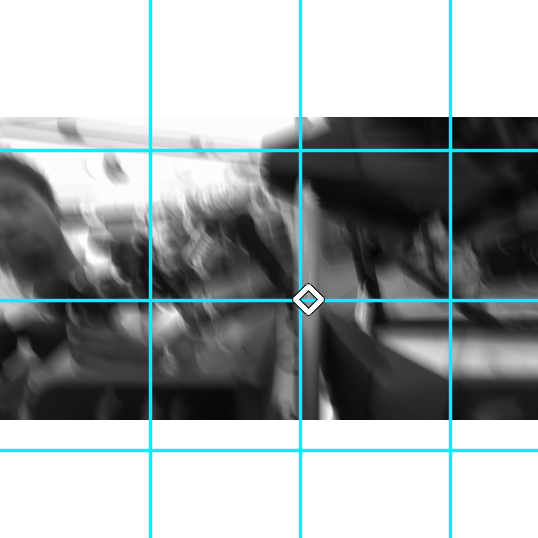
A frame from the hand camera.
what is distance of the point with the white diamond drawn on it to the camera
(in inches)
Roughly 3.6 inches.
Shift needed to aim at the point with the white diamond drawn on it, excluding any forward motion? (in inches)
0.1 inches right / 0.6 inches up.
